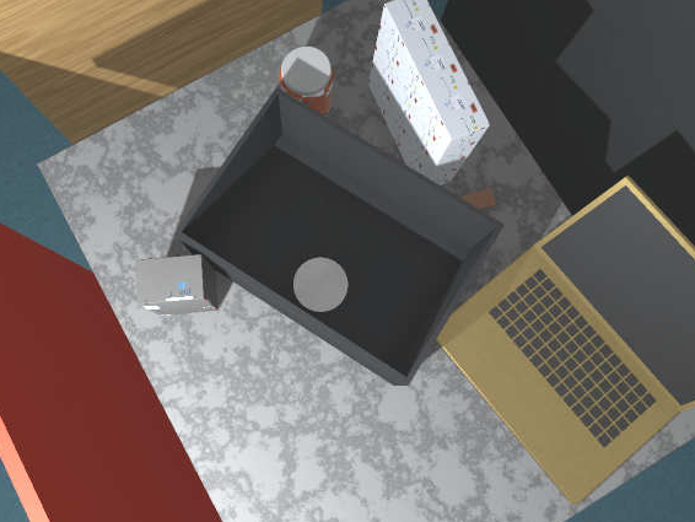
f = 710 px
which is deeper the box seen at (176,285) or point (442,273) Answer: Point (442,273)
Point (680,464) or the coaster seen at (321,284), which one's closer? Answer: The coaster seen at (321,284)
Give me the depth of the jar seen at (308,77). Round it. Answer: 1.06 metres
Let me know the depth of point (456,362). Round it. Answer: 1.12 metres
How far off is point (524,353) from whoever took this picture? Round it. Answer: 1.12 metres
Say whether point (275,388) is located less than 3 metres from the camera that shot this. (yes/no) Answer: Yes
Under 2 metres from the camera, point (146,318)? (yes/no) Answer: Yes
